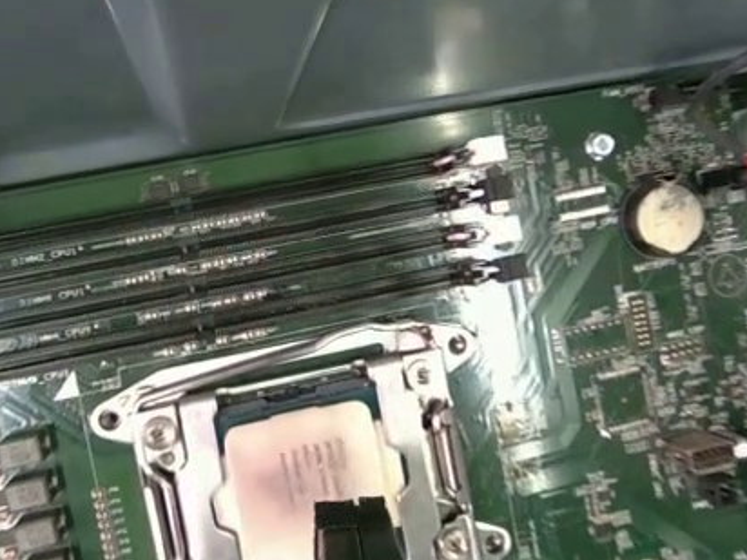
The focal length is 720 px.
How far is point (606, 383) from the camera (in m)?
0.203
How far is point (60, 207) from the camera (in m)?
0.183
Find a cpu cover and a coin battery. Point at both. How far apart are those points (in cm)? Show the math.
Cpu cover: at (167, 506), depth ≈ 18.2 cm
Coin battery: at (660, 214), depth ≈ 19.9 cm
Difference in the image plane ≈ 15.3 cm
Depth difference = 19.9 - 18.2 = 1.7 cm
Total distance = √(difference in the image plane² + depth difference²) = √(15.3² + 1.7²) = 15.4 cm
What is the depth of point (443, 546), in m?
0.190
